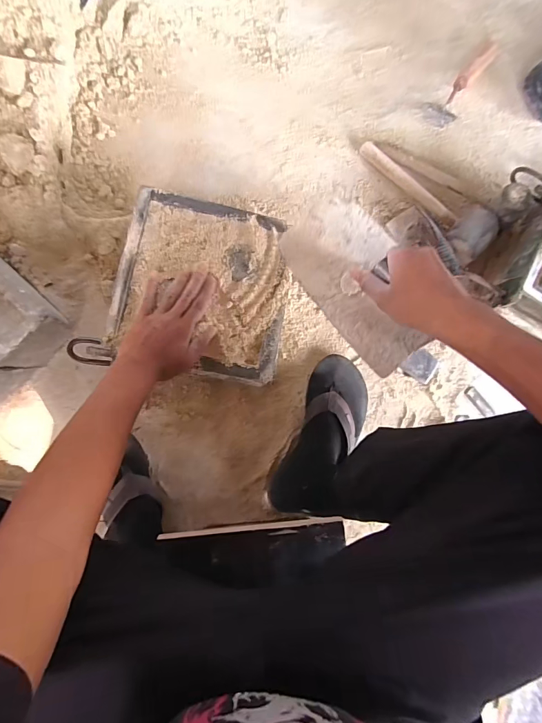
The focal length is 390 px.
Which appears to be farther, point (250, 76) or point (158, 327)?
point (250, 76)

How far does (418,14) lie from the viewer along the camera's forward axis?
76.8 cm

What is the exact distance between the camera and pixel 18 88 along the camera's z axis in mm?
571

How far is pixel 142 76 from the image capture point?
2.247ft

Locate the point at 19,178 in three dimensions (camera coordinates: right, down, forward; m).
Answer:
(-0.392, -0.286, 0.607)

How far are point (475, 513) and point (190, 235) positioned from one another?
48.4 centimetres

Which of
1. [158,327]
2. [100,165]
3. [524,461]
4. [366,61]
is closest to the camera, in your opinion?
[524,461]

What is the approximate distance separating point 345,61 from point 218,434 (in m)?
0.746

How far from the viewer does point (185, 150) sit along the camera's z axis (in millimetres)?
691

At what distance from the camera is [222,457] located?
0.663m

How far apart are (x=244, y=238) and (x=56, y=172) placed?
334 mm

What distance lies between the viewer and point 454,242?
0.674 m

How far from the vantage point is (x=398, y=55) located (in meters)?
0.756

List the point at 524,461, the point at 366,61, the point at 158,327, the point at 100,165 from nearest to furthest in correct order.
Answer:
the point at 524,461 → the point at 158,327 → the point at 100,165 → the point at 366,61

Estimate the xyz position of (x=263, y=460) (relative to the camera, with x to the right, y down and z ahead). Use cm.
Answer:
(-1.2, 17.0, 66.9)

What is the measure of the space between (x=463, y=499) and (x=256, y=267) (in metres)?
0.389

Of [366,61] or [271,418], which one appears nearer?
[271,418]

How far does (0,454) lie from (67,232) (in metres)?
0.370

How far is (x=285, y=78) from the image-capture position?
723 mm

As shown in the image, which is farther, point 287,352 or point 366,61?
point 366,61

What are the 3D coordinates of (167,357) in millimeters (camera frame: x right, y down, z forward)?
(-135, -6, 510)

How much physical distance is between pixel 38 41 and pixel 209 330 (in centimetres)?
51.8

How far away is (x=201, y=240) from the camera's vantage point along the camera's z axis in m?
0.554
